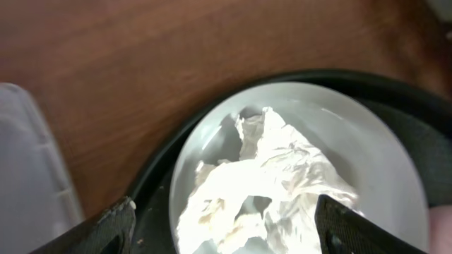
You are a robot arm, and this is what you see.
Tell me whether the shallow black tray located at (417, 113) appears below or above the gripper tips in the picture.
In the picture, the shallow black tray located at (417, 113) is above the gripper tips.
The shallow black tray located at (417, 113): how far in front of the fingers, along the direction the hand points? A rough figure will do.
Still 119 mm.
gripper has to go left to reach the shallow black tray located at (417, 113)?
No.
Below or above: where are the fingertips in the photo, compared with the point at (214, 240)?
The fingertips appear above the point at (214, 240) in the photo.
